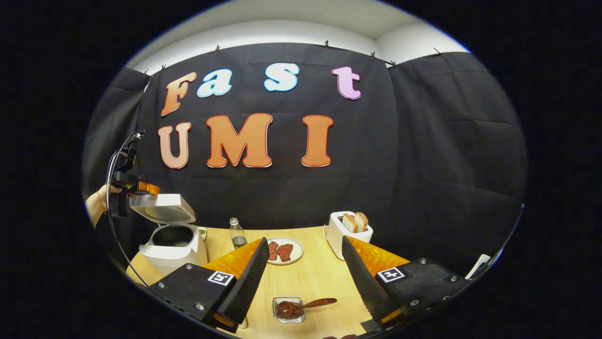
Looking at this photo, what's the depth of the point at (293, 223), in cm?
85 cm from the camera.
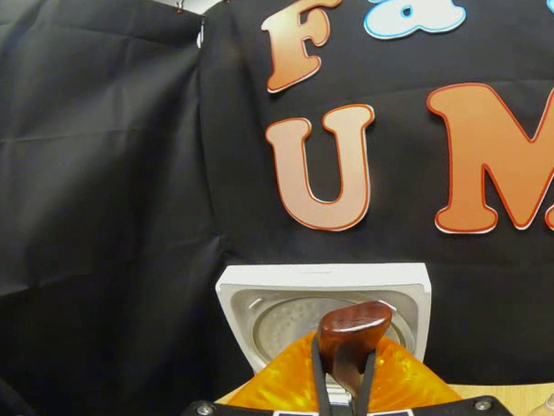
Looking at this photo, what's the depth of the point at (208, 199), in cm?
95 cm from the camera.
